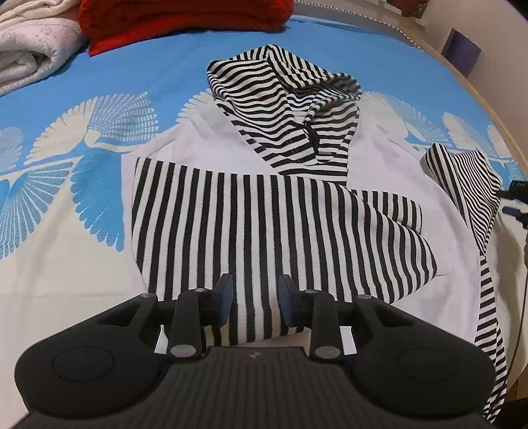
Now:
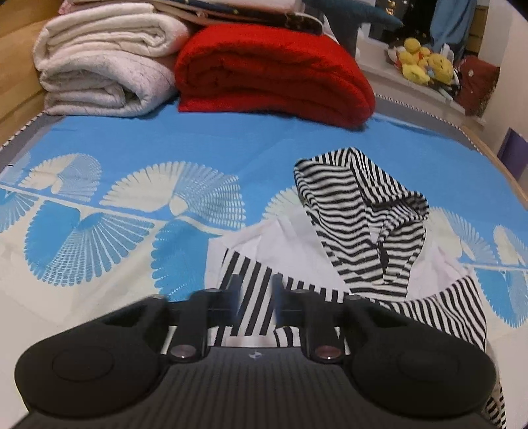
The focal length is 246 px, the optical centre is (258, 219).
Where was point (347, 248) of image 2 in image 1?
[270, 133]
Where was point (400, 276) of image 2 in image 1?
[336, 155]
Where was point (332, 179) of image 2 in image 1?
[246, 72]
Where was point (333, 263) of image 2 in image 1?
[256, 150]
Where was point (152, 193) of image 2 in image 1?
[69, 135]
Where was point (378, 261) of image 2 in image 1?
[306, 140]
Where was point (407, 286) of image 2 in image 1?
[346, 165]
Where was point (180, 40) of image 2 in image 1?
out of view
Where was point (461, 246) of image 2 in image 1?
[406, 127]
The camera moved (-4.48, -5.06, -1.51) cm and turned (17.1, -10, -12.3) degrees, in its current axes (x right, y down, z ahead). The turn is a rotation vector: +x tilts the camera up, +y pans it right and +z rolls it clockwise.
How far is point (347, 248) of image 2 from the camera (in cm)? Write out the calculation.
In image 1: (270, 133)
Lens distortion: too large to triangulate
Estimated depth ≈ 34.6 cm
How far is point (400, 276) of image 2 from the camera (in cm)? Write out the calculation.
In image 1: (336, 155)
Lens distortion: too large to triangulate
Estimated depth ≈ 32.3 cm
